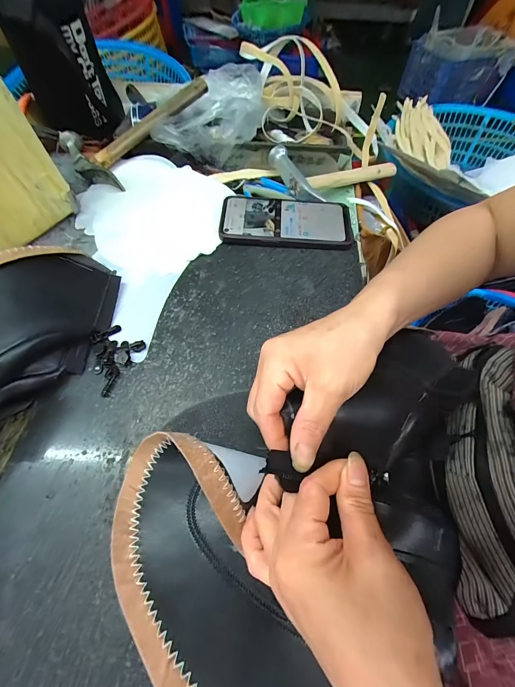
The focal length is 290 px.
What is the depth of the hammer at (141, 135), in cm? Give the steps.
Opposite edges: (89, 175), (208, 89)
Actual size across the view ≈ 20.9 cm
Apparent size = √((208 - 89)² + (175 - 89)²) = 147 px
Depth = focal length · actual size / apparent size = 290 · 20.9 / 147 = 41.2 cm
